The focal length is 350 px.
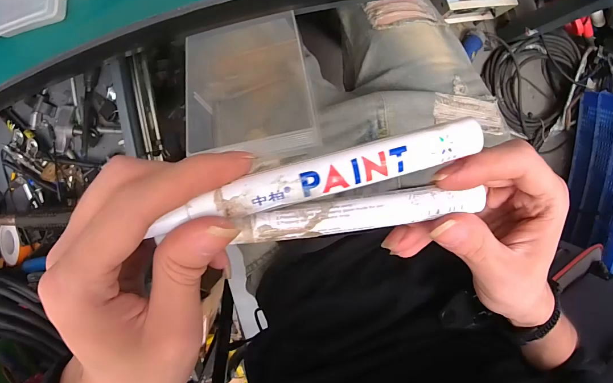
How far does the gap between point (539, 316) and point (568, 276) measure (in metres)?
0.701

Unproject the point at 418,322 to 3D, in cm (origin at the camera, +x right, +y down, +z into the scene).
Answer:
(9.9, 11.2, 27.7)

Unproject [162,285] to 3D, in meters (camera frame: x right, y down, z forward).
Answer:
(-0.052, 0.036, 0.119)

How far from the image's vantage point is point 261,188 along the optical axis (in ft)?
0.389

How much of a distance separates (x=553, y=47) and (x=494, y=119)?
789 millimetres

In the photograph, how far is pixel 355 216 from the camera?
13.8 cm

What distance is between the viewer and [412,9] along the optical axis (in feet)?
1.297

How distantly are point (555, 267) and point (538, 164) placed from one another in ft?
3.091

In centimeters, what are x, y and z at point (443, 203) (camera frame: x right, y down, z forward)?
(5.8, 0.6, 14.1)

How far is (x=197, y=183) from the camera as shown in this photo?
111mm

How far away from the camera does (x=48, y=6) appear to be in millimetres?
137

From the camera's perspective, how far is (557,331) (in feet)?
0.798

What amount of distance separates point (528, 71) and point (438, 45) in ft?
2.826

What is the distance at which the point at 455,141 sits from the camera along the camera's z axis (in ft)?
0.403

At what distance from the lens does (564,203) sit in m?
0.154

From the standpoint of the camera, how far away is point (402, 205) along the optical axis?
0.458 ft
